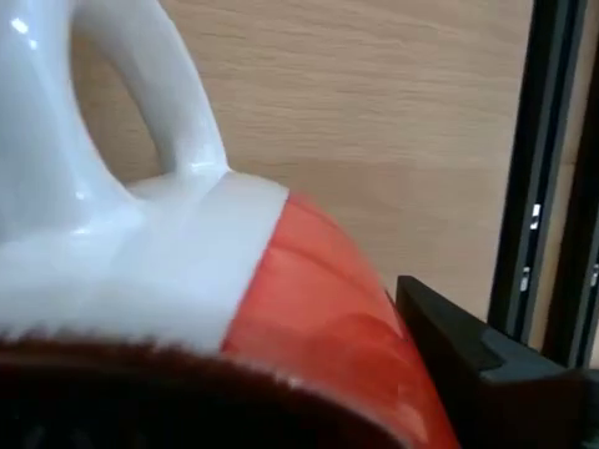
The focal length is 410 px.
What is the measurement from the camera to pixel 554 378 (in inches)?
1.66

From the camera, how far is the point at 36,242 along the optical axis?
0.212ft

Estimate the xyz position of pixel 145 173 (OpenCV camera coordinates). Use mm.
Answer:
(-48, -16, 130)

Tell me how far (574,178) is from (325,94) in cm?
18.4

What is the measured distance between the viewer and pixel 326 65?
0.140 meters

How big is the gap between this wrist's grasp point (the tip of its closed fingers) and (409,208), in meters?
0.064

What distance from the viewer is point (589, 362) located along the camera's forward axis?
0.246 m

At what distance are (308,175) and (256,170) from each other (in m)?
0.019

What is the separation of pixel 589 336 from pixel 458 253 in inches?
5.71

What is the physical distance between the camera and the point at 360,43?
0.141m

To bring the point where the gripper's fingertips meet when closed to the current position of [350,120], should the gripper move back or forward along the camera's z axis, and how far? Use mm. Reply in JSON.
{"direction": "forward", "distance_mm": 38}

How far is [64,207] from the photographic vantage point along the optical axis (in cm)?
6.6

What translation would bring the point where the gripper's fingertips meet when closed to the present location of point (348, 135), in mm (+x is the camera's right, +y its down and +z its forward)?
(1, -52, 39)

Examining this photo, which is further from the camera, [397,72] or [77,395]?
[397,72]

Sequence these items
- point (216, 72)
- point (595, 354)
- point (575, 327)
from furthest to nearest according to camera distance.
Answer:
point (595, 354) → point (575, 327) → point (216, 72)

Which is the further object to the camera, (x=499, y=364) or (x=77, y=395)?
(x=499, y=364)

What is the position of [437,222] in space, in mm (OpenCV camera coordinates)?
(58, -1, 165)

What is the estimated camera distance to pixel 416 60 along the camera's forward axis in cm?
14.8

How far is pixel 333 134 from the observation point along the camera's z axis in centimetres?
14.6

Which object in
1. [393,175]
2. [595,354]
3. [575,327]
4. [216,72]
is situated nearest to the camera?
[216,72]

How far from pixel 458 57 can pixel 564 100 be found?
0.093 meters

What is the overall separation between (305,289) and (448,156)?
0.382 ft

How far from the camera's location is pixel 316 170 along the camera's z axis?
14.7cm

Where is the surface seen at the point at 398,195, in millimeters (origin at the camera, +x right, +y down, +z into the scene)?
(39, -12, 158)

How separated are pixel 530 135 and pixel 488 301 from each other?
0.300 feet

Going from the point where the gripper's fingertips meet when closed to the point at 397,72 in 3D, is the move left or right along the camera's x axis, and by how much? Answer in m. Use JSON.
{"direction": "right", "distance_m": 0.019}
